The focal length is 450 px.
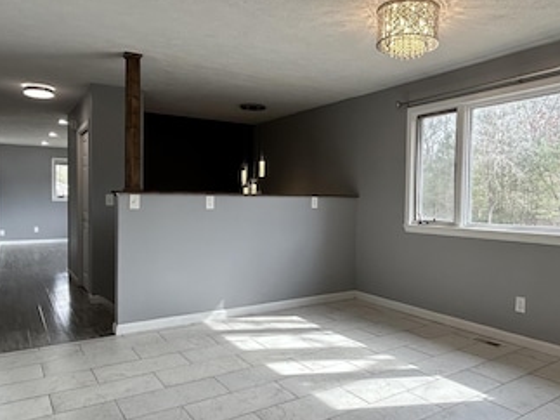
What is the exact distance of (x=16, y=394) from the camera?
2.84m

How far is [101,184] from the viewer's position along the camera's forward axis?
207 inches

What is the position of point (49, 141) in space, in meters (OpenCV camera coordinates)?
(-5.09, -1.53, 10.77)

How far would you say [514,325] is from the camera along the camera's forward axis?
352 centimetres

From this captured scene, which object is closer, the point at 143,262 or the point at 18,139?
the point at 143,262

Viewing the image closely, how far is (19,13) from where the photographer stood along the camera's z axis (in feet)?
10.8

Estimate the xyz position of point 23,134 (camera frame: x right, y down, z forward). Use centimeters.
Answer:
(-511, -152, 976)

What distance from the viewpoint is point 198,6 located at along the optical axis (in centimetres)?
303

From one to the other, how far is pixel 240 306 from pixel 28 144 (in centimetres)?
933

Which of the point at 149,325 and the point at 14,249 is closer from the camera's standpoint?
the point at 149,325

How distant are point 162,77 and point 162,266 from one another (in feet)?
6.81

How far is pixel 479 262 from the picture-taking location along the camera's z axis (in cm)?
381

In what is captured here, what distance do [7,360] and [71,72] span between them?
283 centimetres

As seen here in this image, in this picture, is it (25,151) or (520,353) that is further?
(25,151)

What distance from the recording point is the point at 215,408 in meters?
2.57

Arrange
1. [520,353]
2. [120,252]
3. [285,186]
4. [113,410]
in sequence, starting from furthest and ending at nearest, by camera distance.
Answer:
[285,186]
[120,252]
[520,353]
[113,410]

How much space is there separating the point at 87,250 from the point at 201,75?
2479mm

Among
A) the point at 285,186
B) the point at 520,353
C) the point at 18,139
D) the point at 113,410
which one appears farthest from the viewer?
the point at 18,139

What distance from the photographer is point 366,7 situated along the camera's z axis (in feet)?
9.39

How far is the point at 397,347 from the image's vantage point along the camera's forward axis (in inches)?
137

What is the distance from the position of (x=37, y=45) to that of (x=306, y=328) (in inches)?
131

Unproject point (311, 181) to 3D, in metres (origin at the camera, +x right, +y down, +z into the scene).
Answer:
(0.47, -0.39, 6.15)

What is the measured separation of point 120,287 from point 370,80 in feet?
10.2
